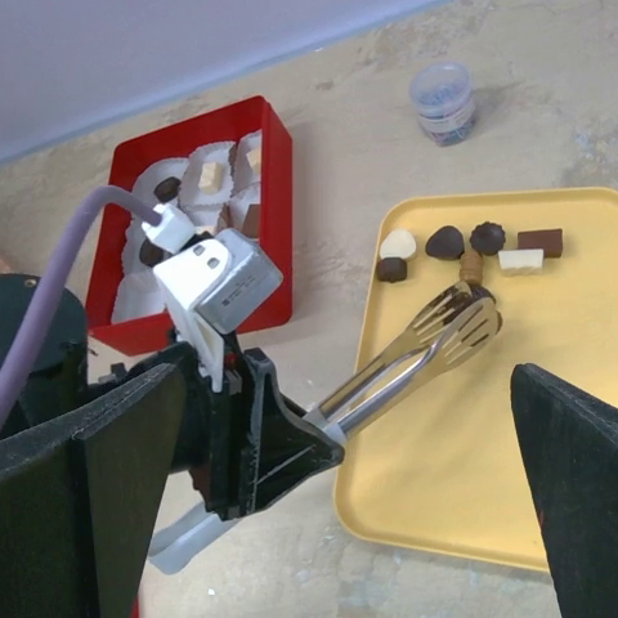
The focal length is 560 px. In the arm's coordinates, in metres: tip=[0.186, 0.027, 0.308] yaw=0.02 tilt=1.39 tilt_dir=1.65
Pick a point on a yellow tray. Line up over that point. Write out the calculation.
Yellow tray: at (430, 489)
Going straight down, the gripper lands at: (491, 521)
Offset right in the image: about -0.043 m
Offset up in the image: about 0.025 m
Image right, in the arm's axes = (cos(yaw), sin(yaw)) = (cos(0.02), sin(0.02)) = (1.000, 0.020)
Image up, in the arm's axes = (-sin(yaw), cos(yaw)) = (-0.020, 1.000)
Move = offset right * image right + offset up * image up = -0.043 * (1.000, 0.020) + 0.025 * (-0.020, 1.000) = (-0.043, 0.024) m
Target = tip + move = (0.186, 0.027) + (-0.043, 0.024) = (0.143, 0.051) m
Distance to move = sqrt((-0.043)^2 + 0.024^2) = 0.049 m
Lined up before the move (within 0.02 m)? 0.049 >= 0.02, so no
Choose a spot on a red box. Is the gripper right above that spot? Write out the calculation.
Red box: at (134, 337)
Going straight down, the gripper lands at: (491, 521)
Offset right in the image: about -0.316 m
Offset up in the image: about 0.180 m
Image right, in the arm's axes = (cos(yaw), sin(yaw)) = (cos(0.02), sin(0.02)) = (1.000, 0.020)
Image up, in the arm's axes = (-sin(yaw), cos(yaw)) = (-0.020, 1.000)
Move = offset right * image right + offset up * image up = -0.316 * (1.000, 0.020) + 0.180 * (-0.020, 1.000) = (-0.320, 0.174) m
Target = tip + move = (0.186, 0.027) + (-0.320, 0.174) = (-0.134, 0.201) m
Distance to move = sqrt((-0.320)^2 + 0.174^2) = 0.364 m
Lined up (within 0.02 m)? 0.364 >= 0.02, so no
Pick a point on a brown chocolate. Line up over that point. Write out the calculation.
Brown chocolate: at (540, 238)
Going straight down, the gripper lands at: (491, 521)
Offset right in the image: about 0.068 m
Offset up in the image: about 0.216 m
Image right, in the arm's axes = (cos(yaw), sin(yaw)) = (cos(0.02), sin(0.02)) = (1.000, 0.020)
Image up, in the arm's axes = (-sin(yaw), cos(yaw)) = (-0.020, 1.000)
Move = offset right * image right + offset up * image up = 0.068 * (1.000, 0.020) + 0.216 * (-0.020, 1.000) = (0.064, 0.217) m
Target = tip + move = (0.186, 0.027) + (0.064, 0.217) = (0.250, 0.244) m
Distance to move = sqrt(0.064^2 + 0.217^2) = 0.226 m
Lined up before the move (within 0.02 m)? 0.226 >= 0.02, so no
